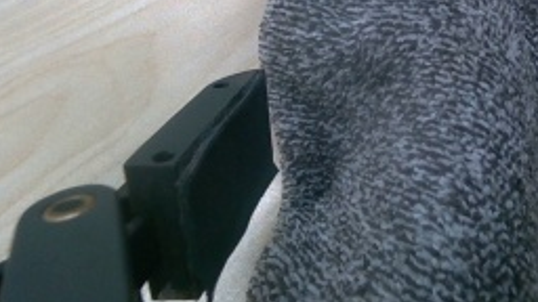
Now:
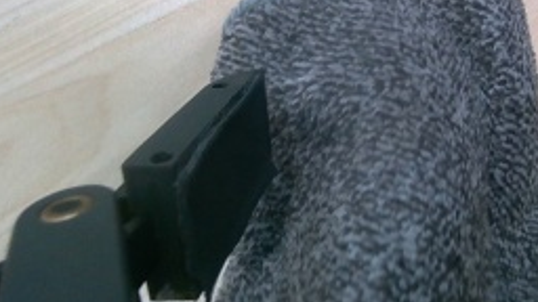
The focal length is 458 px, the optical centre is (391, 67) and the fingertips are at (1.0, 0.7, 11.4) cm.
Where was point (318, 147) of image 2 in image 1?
[372, 88]
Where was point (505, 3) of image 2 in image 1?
out of view
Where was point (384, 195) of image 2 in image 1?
[447, 122]
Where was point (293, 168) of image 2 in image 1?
[346, 111]
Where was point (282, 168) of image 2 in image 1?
[334, 113]
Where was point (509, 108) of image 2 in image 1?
out of view
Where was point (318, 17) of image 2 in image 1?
out of view
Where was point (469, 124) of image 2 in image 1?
[521, 63]
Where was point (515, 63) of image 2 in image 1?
out of view
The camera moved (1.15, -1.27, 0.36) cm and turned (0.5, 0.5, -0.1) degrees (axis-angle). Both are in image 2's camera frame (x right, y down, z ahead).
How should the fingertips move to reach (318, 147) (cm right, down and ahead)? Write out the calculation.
Same point in image 1: (372, 88)
Lens distortion: small
With the camera's turn undone = (372, 88) rotated by (-0.5, -0.5, 0.1) degrees = (368, 92)
Shift in y = 92 - 147 = -55 px
Pixels from centre = 92 - 67 = 25 px
Depth = (focal length · move down - pixels from centre · move ahead) / shift = (458 · (-1.27) - 25 · 0.36) / (-55) = (-581.66 - 9) / (-55) = -590.66 / (-55) = 10.7 cm
Right of the camera = (x - centre x) · depth / focal length = (318 - 391) · 10.7 / 458 = -1.7 cm
Down from the camera = (y - centre y) · depth / focal length = (147 - 67) · 10.7 / 458 = 1.9 cm
From the fingertips = (right, down, depth) - fingertips = (-1.7, 1.9, 10.7) - (1.0, 0.7, 11.4) = (-2.7, 1.2, -0.7) cm
Would the fingertips close on that exact spot? maybe
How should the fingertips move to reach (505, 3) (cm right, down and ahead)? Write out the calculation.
Same point in image 1: out of view, so can't triangulate
Depth by eye ≈ 11.6 cm
Right of the camera = (x - centre x) · depth / focal length = (505 - 391) · 11.6 / 458 = 2.9 cm
Down from the camera = (y - centre y) · depth / focal length = (3 - 67) · 11.6 / 458 = -1.6 cm
From the fingertips = (right, down, depth) - fingertips = (2.9, -1.6, 11.6) - (1.0, 0.7, 11.4) = (1.9, -2.3, 0.2) cm
Would the fingertips close on that exact spot? no
